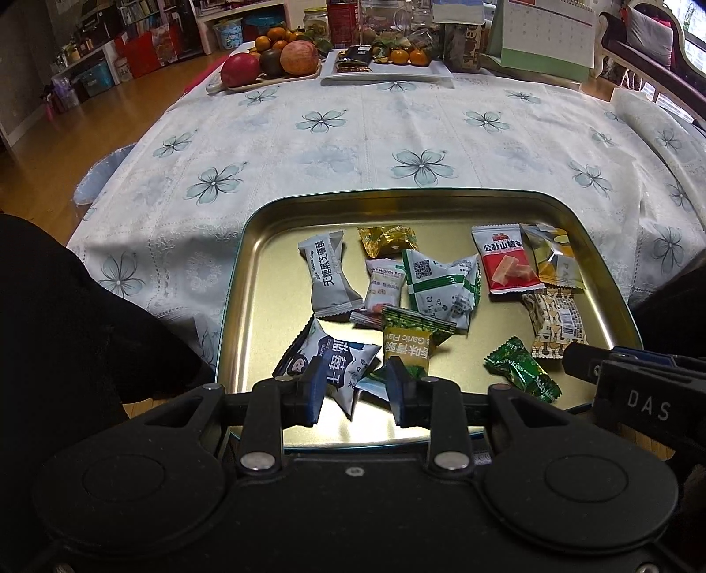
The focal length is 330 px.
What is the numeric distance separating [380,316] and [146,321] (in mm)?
220

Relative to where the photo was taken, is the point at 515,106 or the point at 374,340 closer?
the point at 374,340

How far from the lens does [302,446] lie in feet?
0.631

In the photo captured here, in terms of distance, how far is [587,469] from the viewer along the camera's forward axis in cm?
4.7

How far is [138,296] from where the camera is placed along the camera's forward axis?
0.327 m

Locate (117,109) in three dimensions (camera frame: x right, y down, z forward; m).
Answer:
(-1.654, -1.234, 1.572)

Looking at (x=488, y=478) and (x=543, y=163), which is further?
(x=543, y=163)

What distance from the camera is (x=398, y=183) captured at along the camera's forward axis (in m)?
0.341

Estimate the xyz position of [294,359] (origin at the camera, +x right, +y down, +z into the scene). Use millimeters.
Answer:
(-40, 47, 206)

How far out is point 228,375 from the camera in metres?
0.210

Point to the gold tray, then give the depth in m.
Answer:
(274, 210), 0.283 m

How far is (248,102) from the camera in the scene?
504 mm

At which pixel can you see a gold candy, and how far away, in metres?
(388,238), 0.269 metres

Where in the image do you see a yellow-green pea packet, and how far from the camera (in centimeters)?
(407,345), 20.3 centimeters

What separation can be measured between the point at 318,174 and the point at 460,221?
16.8 cm

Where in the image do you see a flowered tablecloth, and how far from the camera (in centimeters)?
(353, 132), 40.9 centimeters

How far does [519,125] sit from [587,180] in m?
0.148

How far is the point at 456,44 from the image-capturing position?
0.513 metres

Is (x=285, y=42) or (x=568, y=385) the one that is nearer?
(x=568, y=385)

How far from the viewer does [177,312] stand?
29.9 centimetres

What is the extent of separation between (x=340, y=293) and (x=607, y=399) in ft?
0.602
